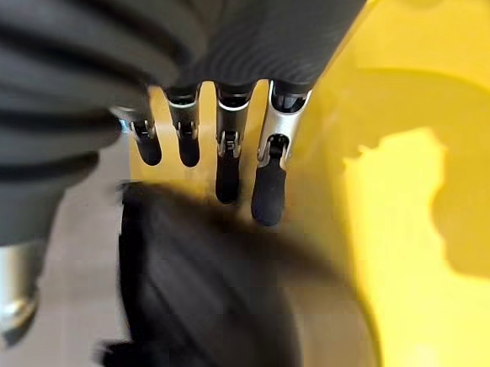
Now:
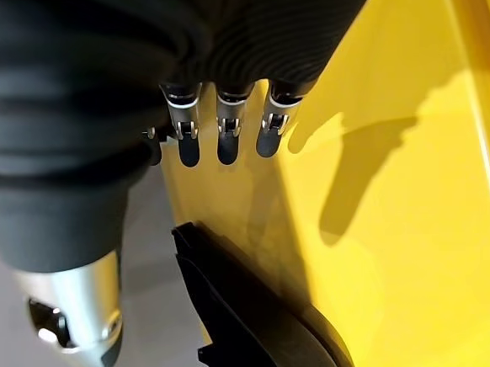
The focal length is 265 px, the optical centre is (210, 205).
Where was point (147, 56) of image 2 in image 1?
on the gripper
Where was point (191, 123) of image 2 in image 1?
on the gripper
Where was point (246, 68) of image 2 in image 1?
on the gripper
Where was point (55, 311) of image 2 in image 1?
moved
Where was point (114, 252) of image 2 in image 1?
on the gripper
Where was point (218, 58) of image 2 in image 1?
on the gripper
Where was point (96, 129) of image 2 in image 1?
on the gripper
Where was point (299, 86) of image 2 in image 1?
on the gripper
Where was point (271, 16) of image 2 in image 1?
on the gripper
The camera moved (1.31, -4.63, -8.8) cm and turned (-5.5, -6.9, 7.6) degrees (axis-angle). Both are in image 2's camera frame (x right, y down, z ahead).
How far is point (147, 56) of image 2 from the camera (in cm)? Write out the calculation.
In image 1: it moves with the camera, so can't triangulate
Depth ≈ 4.6 cm
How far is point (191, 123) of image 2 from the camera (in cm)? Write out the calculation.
In image 1: it moves with the camera, so can't triangulate
Depth ≈ 14.6 cm
